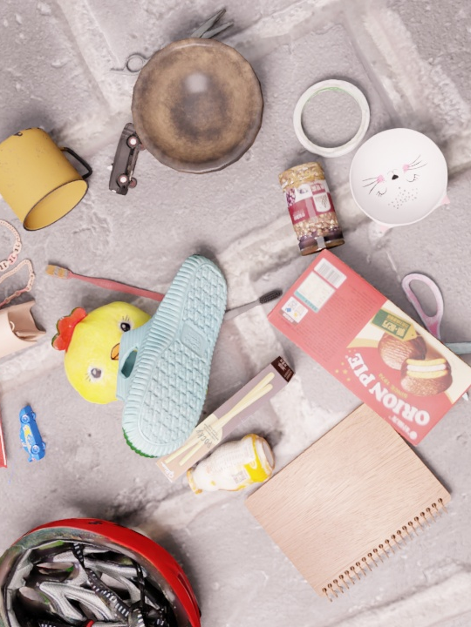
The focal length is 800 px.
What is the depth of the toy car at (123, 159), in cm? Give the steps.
Opposite edges: (133, 123), (118, 194)
Physical size ≈ 9.4 cm
Apparent size = √((133 - 118)² + (194 - 123)²) = 73 px
Distance = focal length · physical size / apparent size = 800 · 9.4 / 73 = 103.0 cm
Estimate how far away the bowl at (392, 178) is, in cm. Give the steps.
Opposite edges: (398, 127), (398, 227)
Physical size ≈ 12.1 cm
Apparent size = 227 - 127 = 100 px
Distance = focal length · physical size / apparent size = 800 · 12.1 / 100 = 96.8 cm
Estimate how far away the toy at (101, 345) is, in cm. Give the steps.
Opposite edges: (129, 303), (88, 401)
Physical size ≈ 13.7 cm
Apparent size = √((129 - 88)² + (401 - 303)²) = 106 px
Distance = focal length · physical size / apparent size = 800 · 13.7 / 106 = 103.4 cm
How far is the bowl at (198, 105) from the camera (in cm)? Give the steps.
Opposite edges: (197, 38), (197, 173)
Physical size ≈ 16.8 cm
Apparent size = 173 - 38 = 135 px
Distance = focal length · physical size / apparent size = 800 · 16.8 / 135 = 99.6 cm
